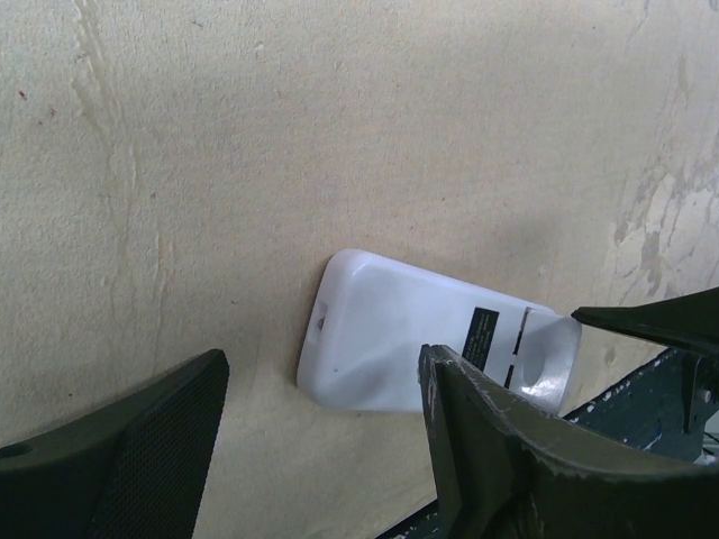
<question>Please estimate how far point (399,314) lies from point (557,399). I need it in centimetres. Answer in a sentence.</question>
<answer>Between point (399,314) and point (557,399), the distance is 11 centimeters.</answer>
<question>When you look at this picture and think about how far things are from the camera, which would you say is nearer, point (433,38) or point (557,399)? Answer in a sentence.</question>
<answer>Of point (433,38) and point (557,399), the lower depth value goes to point (433,38).</answer>
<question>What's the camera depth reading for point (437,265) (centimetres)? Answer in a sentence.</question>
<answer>Relative to the camera, point (437,265) sits at a depth of 20 centimeters.</answer>
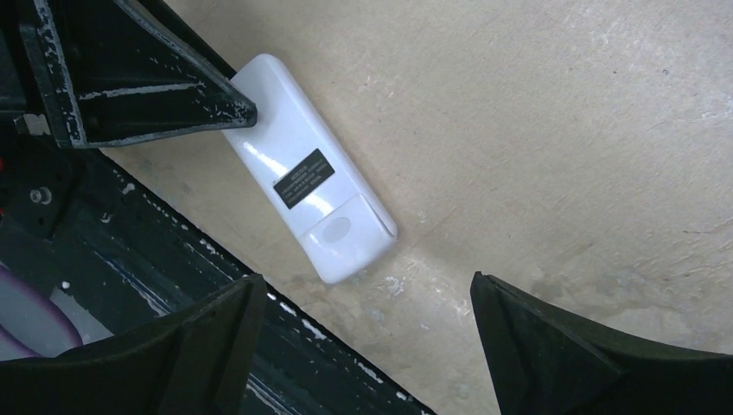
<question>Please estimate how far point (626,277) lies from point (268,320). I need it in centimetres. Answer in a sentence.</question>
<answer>Between point (626,277) and point (268,320), the distance is 21 centimeters.</answer>
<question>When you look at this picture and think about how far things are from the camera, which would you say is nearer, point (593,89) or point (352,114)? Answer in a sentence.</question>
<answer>Of point (593,89) and point (352,114), the lower depth value goes to point (593,89).</answer>
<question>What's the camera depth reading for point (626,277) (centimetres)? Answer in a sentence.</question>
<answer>Relative to the camera, point (626,277) sits at a depth of 20 centimeters.</answer>
